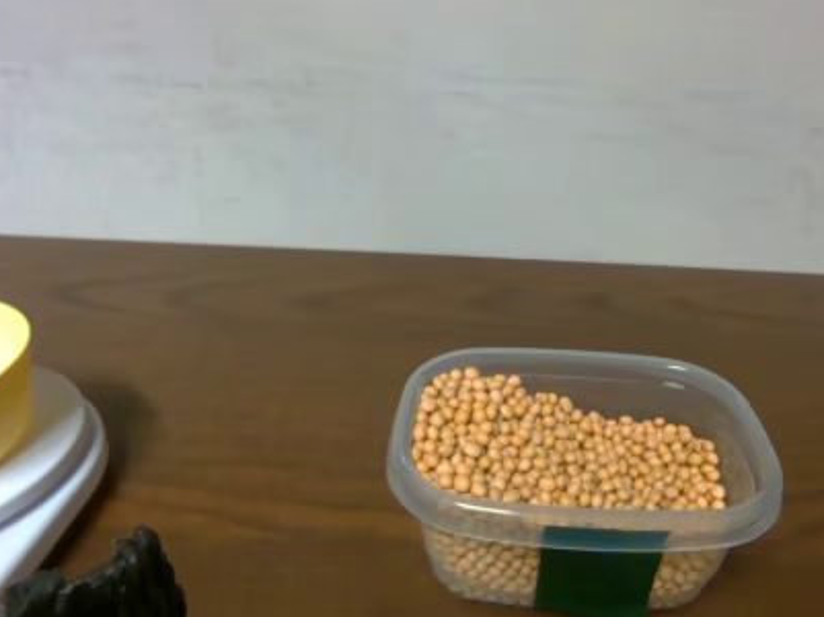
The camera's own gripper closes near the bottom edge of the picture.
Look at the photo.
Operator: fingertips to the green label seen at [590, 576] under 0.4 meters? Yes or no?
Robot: yes
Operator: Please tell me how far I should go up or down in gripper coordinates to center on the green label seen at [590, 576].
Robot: 0.117 meters down
